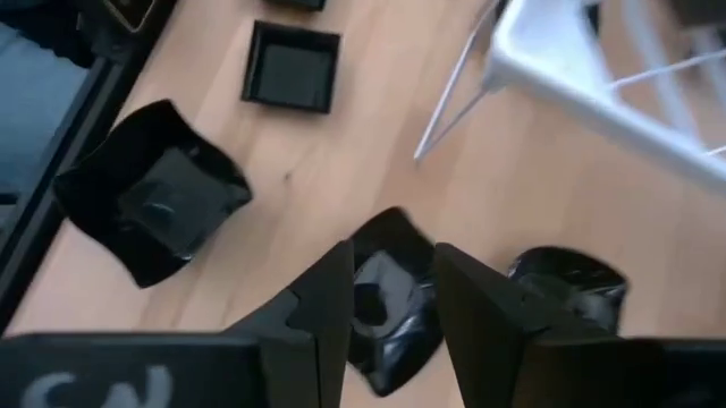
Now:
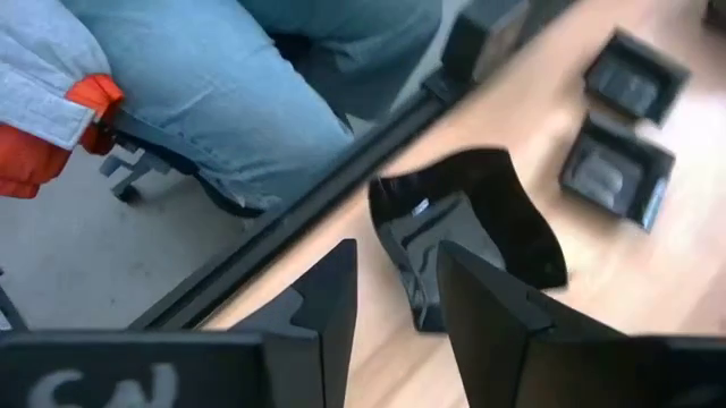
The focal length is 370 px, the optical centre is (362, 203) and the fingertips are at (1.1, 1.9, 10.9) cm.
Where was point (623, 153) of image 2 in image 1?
[305, 48]
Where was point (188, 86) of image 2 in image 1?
out of view
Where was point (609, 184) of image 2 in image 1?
[298, 82]
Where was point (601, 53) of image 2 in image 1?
out of view
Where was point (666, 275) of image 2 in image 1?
[365, 139]
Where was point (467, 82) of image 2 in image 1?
[129, 35]
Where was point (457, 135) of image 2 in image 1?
[153, 90]
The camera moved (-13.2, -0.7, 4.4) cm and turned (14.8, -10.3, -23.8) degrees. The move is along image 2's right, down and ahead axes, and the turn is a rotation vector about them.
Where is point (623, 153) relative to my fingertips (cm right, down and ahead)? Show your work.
Same point in image 1: (305, 48)
Lens distortion: small
Without the rotation = (305, 48) rotated by (-14.8, 10.3, 23.8) degrees = (416, 153)
Parallax in x = 416 - 623 = -207 px
Pixels from centre = 416 - 362 = 54 px
Depth = (focal length * move right - pixels from centre * move ahead) / parallax = (370 * (-13.2) - 54 * 4.4) / (-207) = (-4884 - 237.6) / (-207) = -5121.6 / (-207) = 24.7 cm
Right of the camera: about 17.7 cm
Down from the camera: about -3.4 cm
Offset = (right, down, depth) - fingertips = (17.7, -3.4, 24.7) - (1.1, 1.9, 10.9) = (16.6, -5.3, 13.8) cm
Between the fingers? no
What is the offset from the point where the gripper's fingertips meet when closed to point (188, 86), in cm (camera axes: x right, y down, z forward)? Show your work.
Same point in image 1: out of view, so can't triangulate
Depth by eye: about 29.7 cm
Right of the camera = (x - centre x) * depth / focal length = (188 - 362) * 29.7 / 370 = -14.0 cm
Down from the camera = (y - centre y) * depth / focal length = (86 - 203) * 29.7 / 370 = -9.4 cm
Offset = (right, down, depth) - fingertips = (-14.0, -9.4, 29.7) - (1.1, 1.9, 10.9) = (-15.1, -11.3, 18.8) cm
Between the fingers? no
